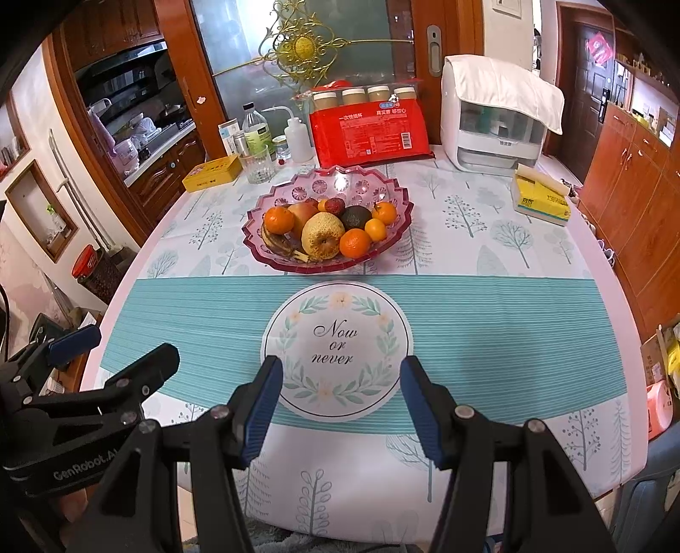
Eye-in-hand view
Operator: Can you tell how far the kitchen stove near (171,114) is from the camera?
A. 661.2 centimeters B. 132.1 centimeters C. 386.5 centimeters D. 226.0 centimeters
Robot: B
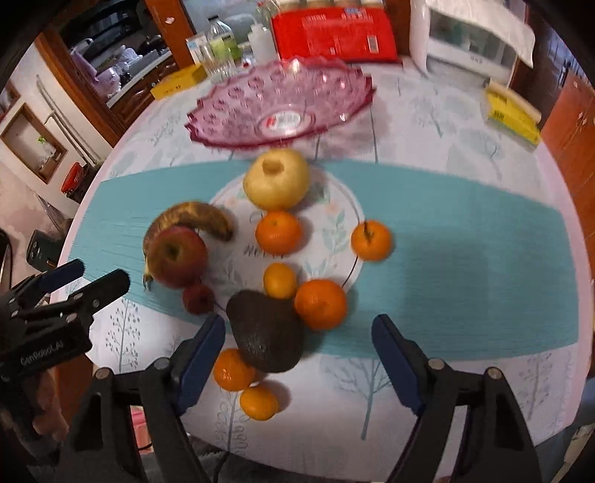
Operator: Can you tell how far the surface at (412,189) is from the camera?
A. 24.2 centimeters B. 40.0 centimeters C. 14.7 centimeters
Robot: A
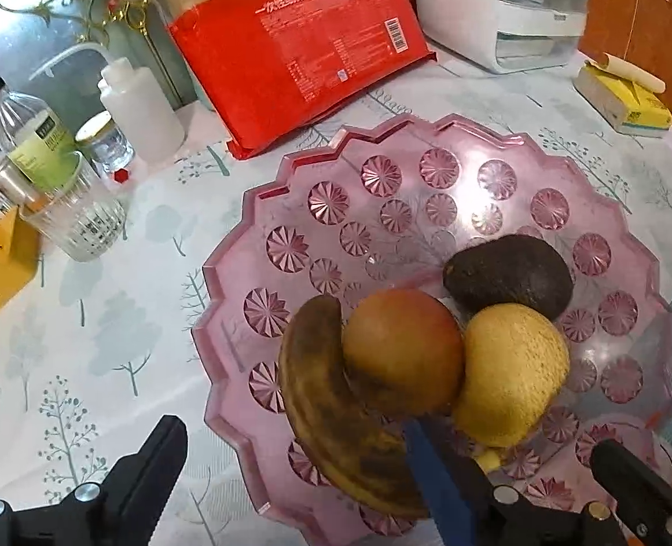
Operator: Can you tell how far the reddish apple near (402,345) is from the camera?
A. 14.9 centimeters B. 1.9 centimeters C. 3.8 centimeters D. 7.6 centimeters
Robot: A
